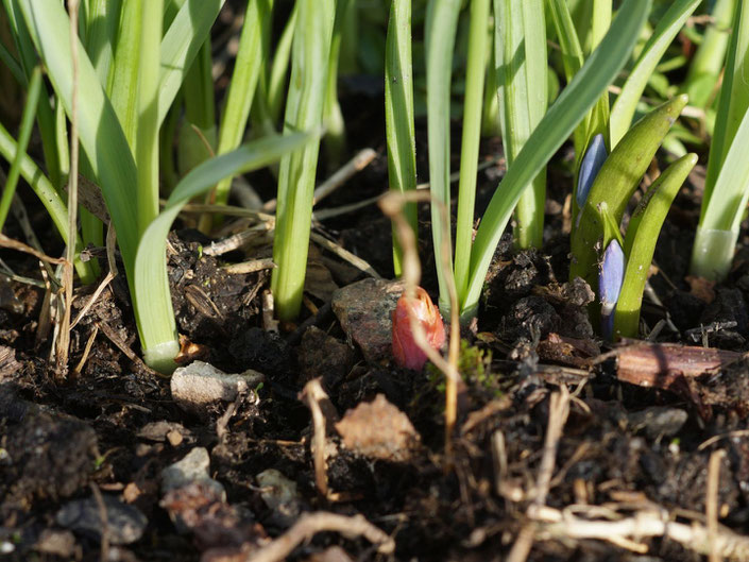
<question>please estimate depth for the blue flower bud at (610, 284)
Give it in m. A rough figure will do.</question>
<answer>approx. 0.21m</answer>
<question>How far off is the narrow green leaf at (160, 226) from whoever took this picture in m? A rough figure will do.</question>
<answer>approx. 0.18m</answer>
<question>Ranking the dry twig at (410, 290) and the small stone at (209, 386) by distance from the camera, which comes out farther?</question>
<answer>the small stone</answer>
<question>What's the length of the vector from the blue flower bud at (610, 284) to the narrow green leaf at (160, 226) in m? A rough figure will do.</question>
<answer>approx. 0.08m</answer>
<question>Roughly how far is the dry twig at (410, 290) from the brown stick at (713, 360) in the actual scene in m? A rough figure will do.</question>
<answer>approx. 0.06m</answer>
